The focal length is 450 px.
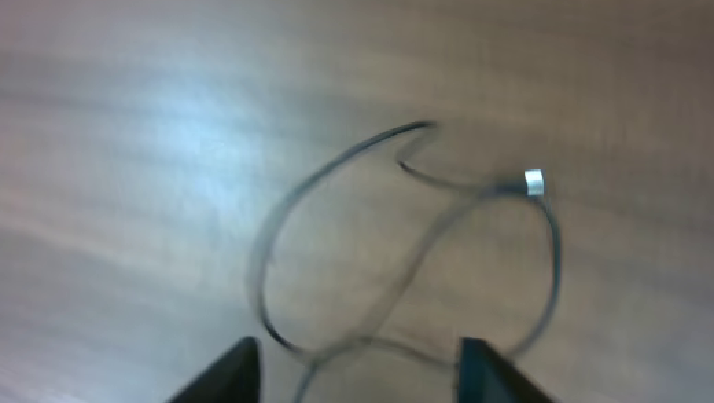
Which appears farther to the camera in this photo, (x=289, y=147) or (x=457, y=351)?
(x=289, y=147)

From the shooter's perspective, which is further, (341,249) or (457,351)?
(341,249)

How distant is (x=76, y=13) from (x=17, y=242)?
24.5 cm

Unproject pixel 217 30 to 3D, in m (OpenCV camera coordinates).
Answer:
(-0.135, -0.165, 0.431)

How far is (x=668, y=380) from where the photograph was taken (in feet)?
1.083

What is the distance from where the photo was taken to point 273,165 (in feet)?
1.337

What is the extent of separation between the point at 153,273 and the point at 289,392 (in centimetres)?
16.9

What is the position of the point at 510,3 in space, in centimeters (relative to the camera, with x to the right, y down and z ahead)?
(13.2, -17.0, 37.7)

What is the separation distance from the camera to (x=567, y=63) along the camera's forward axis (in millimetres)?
363

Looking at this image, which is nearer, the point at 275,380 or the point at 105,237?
the point at 275,380

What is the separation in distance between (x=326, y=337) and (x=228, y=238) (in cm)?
12.6

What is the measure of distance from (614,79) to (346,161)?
23.1 centimetres

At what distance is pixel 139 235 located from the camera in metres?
0.430

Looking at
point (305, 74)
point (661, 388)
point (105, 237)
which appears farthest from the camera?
point (105, 237)

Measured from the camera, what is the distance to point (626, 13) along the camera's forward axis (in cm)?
35.7

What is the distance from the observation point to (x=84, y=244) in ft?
1.447

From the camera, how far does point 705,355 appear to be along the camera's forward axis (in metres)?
0.326

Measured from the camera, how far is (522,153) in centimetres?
36.5

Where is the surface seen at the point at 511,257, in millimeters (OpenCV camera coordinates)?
(126, 46, 360)

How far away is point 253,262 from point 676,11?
0.412m

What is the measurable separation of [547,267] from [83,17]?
0.515m

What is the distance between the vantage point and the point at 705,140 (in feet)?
1.108

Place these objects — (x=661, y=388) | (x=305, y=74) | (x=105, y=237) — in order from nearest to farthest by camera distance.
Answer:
(x=661, y=388) < (x=305, y=74) < (x=105, y=237)
